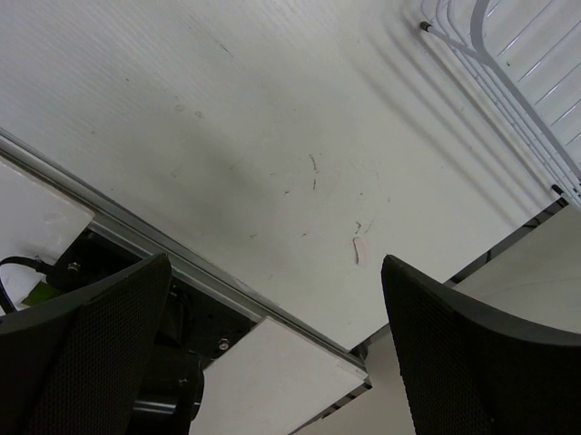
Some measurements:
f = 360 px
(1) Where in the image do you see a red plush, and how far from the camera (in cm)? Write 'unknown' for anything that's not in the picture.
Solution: unknown
